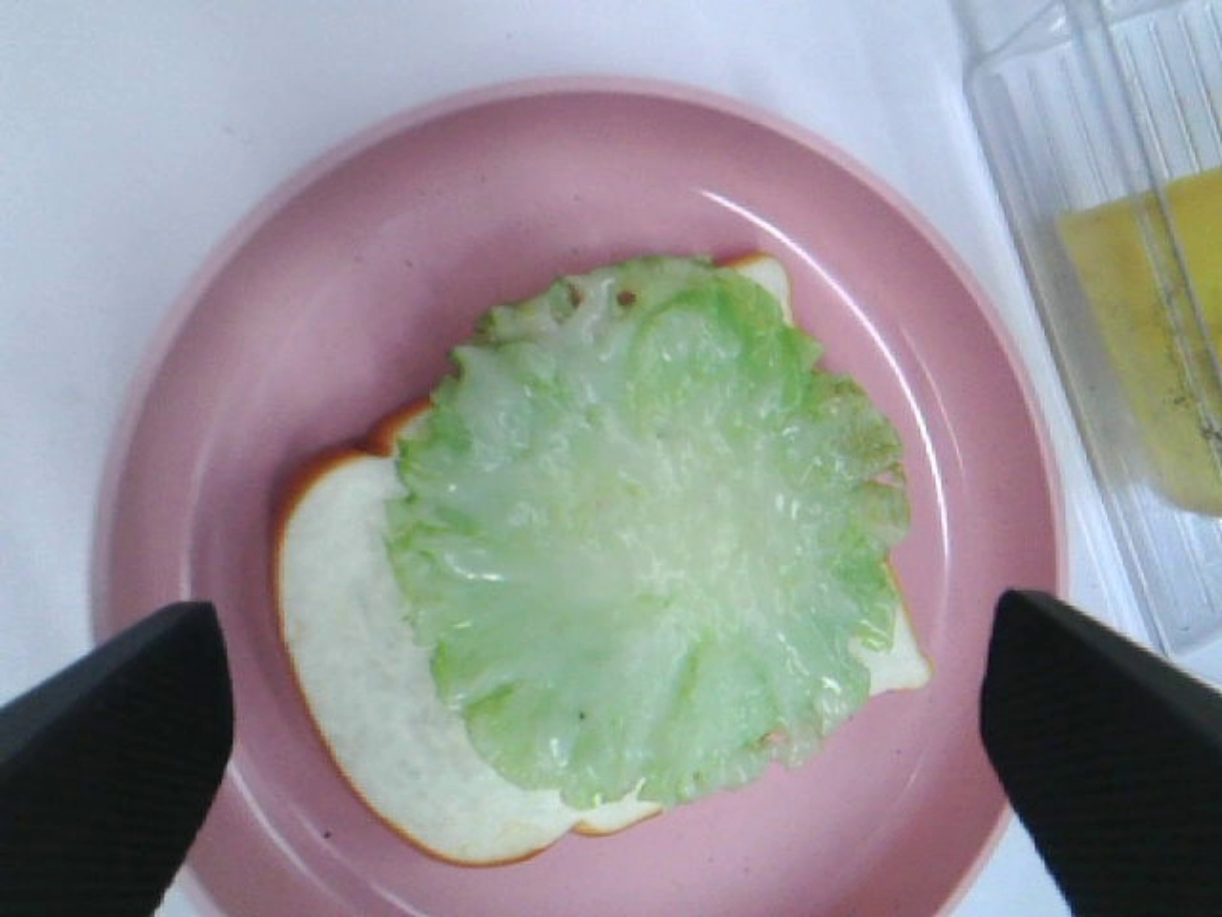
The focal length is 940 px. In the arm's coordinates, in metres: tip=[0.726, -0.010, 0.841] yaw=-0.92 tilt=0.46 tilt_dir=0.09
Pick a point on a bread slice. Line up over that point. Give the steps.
Bread slice: at (401, 746)
Where the gripper would land: (508, 577)
Error right in the picture ≈ -0.020 m
Error up in the picture ≈ -0.033 m
Picture right, in the arm's axes = (cos(yaw), sin(yaw)) = (cos(-0.92), sin(-0.92)) = (0.606, -0.796)
Picture up, in the arm's axes = (-sin(yaw), cos(yaw)) = (0.796, 0.606)
Move = error right × picture right + error up × picture up = -0.020 × (0.606, -0.796) + (-0.033) × (0.796, 0.606) = (-0.038, -0.004) m
New position = tip + move = (0.726, -0.010) + (-0.038, -0.004) = (0.688, -0.014) m
Distance to move = √((-0.038)² + (-0.004)²) = 0.038 m
Lined up already (within 0.02 m)? 0.038 ≥ 0.02, so no
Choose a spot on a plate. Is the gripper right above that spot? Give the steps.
Plate: at (325, 316)
Where the gripper would land: (508, 577)
Error right in the picture ≈ -0.037 m
Error up in the picture ≈ 0.053 m
Picture right, in the arm's axes = (cos(yaw), sin(yaw)) = (cos(-0.92), sin(-0.92)) = (0.606, -0.796)
Picture up, in the arm's axes = (-sin(yaw), cos(yaw)) = (0.796, 0.606)
Move = error right × picture right + error up × picture up = -0.037 × (0.606, -0.796) + 0.053 × (0.796, 0.606) = (0.020, 0.062) m
New position = tip + move = (0.726, -0.010) + (0.020, 0.062) = (0.746, 0.052) m
Distance to move = √(0.020² + 0.062²) = 0.065 m
Lined up (within 0.02 m)? 0.065 ≥ 0.02, so no
